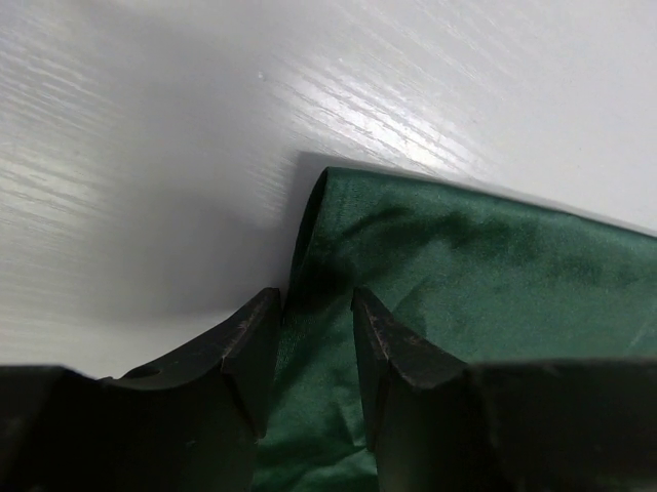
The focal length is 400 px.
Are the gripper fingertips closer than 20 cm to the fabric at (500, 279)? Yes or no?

yes

